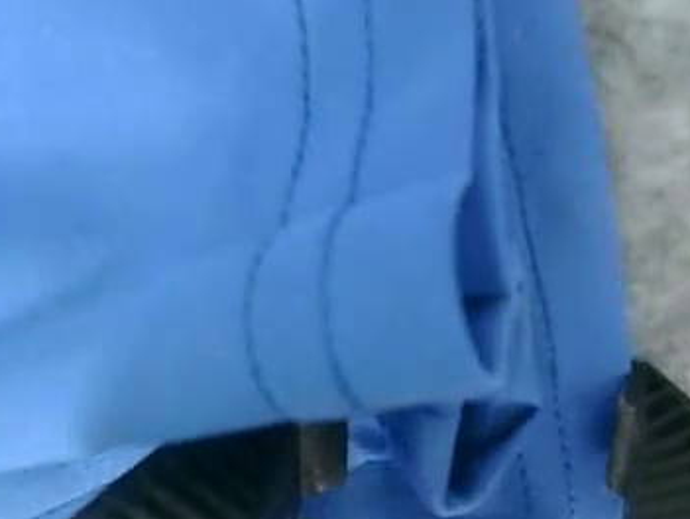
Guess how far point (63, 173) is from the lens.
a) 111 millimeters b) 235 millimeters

a

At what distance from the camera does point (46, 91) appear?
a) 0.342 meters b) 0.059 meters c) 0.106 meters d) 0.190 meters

c

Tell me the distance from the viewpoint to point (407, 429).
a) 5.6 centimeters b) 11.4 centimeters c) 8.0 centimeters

b

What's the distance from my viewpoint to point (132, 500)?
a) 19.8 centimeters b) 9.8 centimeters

b

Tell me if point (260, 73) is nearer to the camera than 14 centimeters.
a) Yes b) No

a

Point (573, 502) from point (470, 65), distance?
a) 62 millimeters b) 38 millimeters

a

